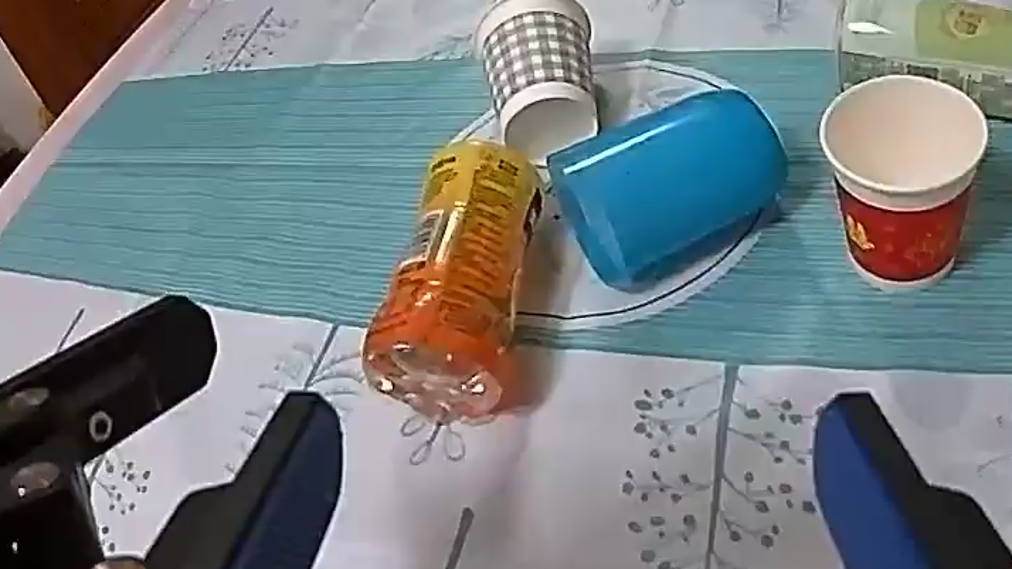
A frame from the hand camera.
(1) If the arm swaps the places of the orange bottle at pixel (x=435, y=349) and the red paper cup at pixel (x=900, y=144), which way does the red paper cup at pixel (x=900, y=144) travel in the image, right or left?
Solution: left
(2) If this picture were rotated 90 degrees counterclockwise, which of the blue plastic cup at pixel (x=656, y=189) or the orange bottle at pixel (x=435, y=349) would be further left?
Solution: the blue plastic cup
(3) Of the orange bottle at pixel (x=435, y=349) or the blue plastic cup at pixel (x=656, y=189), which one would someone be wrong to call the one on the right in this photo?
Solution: the orange bottle
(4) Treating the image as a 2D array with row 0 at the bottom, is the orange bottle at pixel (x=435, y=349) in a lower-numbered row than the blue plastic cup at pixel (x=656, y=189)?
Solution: yes
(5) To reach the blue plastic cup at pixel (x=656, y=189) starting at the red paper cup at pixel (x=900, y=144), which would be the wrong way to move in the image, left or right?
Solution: right
